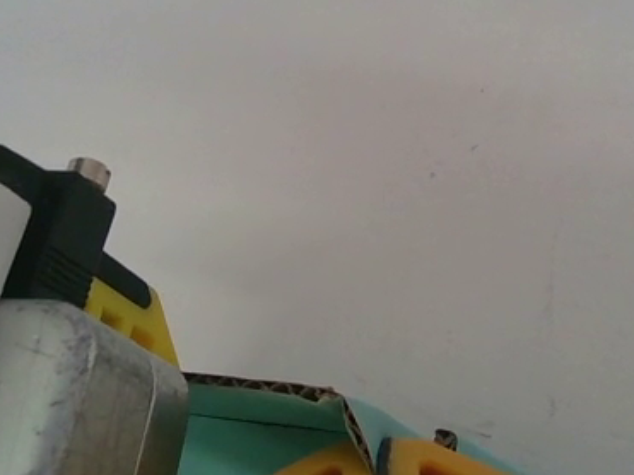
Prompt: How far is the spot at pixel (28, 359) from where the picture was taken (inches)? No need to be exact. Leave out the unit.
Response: 3

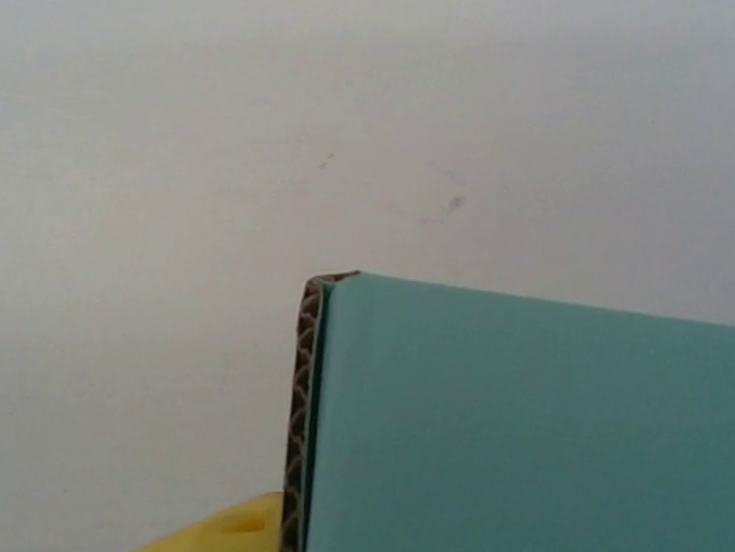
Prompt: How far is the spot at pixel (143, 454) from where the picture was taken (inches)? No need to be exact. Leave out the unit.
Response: 5

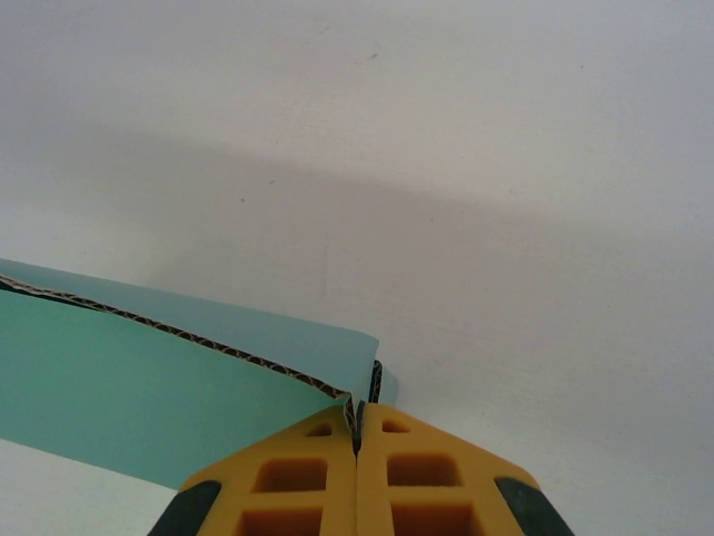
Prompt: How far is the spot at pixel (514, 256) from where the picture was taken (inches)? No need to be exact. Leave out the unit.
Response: 8

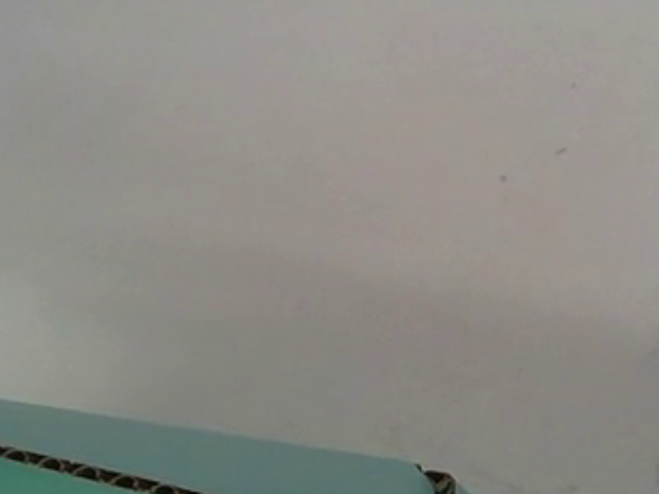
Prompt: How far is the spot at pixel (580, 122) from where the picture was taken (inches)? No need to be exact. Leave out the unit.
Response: 10

